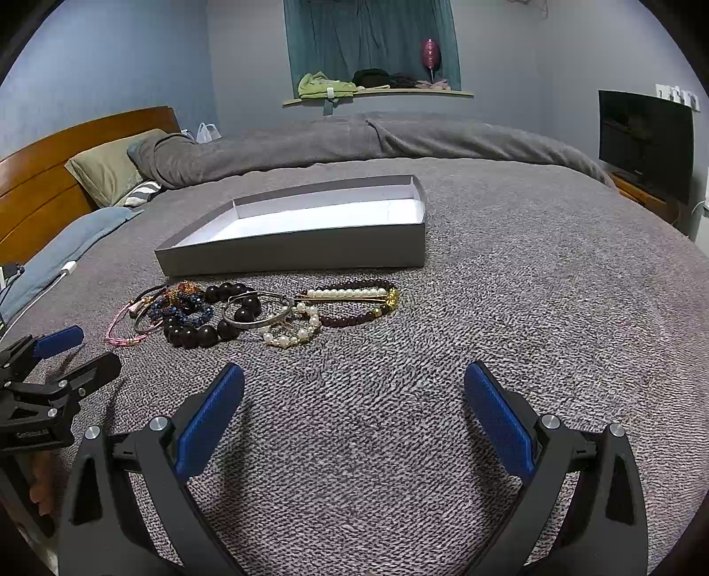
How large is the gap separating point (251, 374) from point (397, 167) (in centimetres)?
58.3

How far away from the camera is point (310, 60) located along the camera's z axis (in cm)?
188.6

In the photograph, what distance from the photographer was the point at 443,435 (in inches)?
4.02

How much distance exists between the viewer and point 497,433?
0.075 meters

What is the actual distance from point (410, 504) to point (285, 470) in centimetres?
5.5

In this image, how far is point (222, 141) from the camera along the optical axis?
109.8cm

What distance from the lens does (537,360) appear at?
0.118 meters

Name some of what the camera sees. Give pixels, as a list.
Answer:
- maroon bead bracelet [354, 310]
- big dark bead bracelet [199, 328]

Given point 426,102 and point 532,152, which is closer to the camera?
point 532,152

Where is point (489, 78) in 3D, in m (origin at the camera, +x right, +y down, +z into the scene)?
(1.185, -1.819, 1.579)

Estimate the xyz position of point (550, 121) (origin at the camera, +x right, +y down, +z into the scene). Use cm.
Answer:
(167.1, -142.0, 150.2)

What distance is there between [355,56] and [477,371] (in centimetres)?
311.3

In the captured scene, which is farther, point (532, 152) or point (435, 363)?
point (532, 152)

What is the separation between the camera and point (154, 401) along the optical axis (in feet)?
0.392

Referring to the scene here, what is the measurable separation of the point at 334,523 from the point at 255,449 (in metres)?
0.049

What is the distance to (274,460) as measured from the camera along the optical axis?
100mm

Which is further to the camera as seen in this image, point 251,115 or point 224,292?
point 251,115

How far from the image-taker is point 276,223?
1.193 ft
